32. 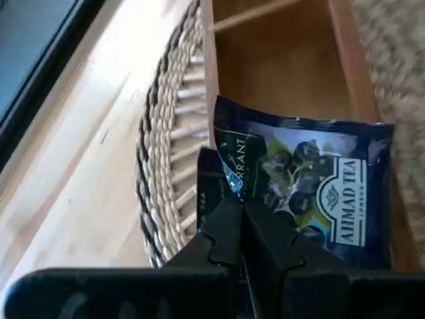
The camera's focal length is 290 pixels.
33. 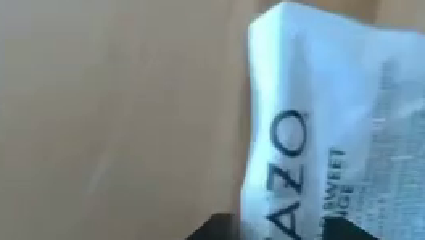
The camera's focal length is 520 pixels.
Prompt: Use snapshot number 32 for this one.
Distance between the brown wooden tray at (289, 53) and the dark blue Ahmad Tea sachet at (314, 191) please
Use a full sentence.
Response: In the real scene, the brown wooden tray at (289, 53) and the dark blue Ahmad Tea sachet at (314, 191) are separated by 11.0 cm, point to point.

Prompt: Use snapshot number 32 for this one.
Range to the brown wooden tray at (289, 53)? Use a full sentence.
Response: Judging by eye, the brown wooden tray at (289, 53) is 18.0 cm from the camera.

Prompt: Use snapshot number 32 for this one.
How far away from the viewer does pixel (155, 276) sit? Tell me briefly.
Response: The depth of pixel (155, 276) is 3.4 cm.

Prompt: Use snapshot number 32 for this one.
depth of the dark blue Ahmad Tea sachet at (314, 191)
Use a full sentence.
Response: In camera coordinates, the dark blue Ahmad Tea sachet at (314, 191) has a depth of 10.4 cm.

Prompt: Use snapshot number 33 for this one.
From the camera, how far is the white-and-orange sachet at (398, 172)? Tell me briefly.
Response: The depth of the white-and-orange sachet at (398, 172) is 11.3 cm.

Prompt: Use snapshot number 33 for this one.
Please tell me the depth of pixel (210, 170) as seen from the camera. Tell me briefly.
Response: The camera is separated from pixel (210, 170) by 10.4 cm.

